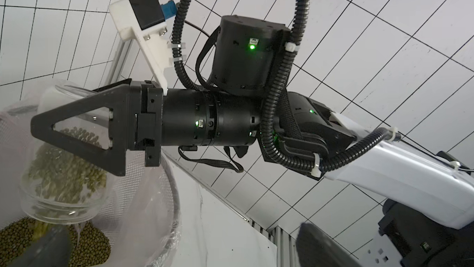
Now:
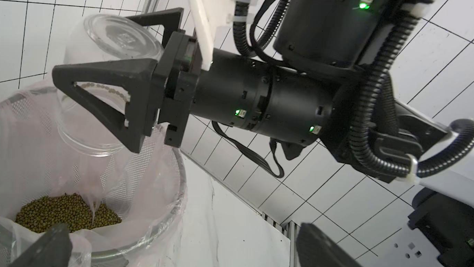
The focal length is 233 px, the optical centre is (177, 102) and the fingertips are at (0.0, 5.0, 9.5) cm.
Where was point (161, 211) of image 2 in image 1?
[156, 246]
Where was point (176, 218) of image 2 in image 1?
[171, 252]
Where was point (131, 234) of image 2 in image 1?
out of view
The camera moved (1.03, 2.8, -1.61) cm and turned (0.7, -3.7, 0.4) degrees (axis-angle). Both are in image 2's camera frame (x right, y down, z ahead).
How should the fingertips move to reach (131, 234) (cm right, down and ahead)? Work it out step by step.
Match in image 1: out of view, so can't triangulate
Depth by eye ~ 21.5 cm
Right of the camera ~ -4.3 cm
Down from the camera ~ 11.4 cm
From the fingertips = (right, down, depth) - fingertips = (-4.3, 11.4, 21.5) - (0.0, 5.0, 9.5) = (-4.3, 6.4, 12.0) cm
Is that point where the fingertips would close? no
